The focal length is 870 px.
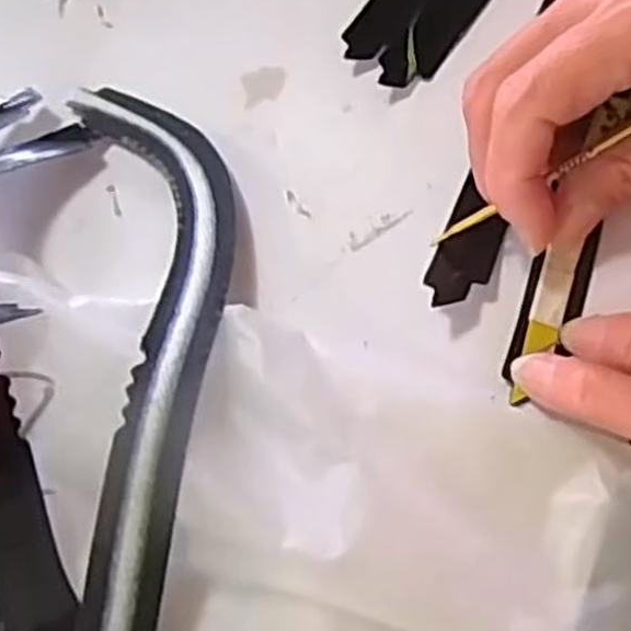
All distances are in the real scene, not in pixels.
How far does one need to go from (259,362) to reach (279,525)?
0.044 metres

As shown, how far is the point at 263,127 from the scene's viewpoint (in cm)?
28.9

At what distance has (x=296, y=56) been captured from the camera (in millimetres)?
297

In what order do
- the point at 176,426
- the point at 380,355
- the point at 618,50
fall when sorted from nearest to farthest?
the point at 618,50 < the point at 176,426 < the point at 380,355

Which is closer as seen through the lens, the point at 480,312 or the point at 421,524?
the point at 421,524

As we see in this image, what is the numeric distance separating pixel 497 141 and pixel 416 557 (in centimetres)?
10.6

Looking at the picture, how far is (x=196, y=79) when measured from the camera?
298 mm

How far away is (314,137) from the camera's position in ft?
0.934

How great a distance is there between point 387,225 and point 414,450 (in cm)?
7.4

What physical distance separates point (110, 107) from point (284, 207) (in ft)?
0.227

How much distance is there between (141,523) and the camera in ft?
0.721

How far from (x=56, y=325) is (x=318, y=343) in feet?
0.231

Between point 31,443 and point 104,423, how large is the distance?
0.76 inches

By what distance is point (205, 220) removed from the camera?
26.5cm

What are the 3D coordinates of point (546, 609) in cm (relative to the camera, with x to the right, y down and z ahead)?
(5.9, 7.4, 22.2)

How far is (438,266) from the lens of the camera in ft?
0.825

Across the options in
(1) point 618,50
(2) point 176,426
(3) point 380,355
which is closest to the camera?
(1) point 618,50

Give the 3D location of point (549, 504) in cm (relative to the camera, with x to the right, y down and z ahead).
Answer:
(6.3, 5.0, 23.2)

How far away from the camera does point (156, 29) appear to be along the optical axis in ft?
1.013

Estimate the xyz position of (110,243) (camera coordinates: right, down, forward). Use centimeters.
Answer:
(-6.2, -2.2, 27.3)

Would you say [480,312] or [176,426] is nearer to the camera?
[176,426]

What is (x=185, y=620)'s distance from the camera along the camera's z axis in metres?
0.232

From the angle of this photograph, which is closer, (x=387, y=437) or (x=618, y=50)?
(x=618, y=50)
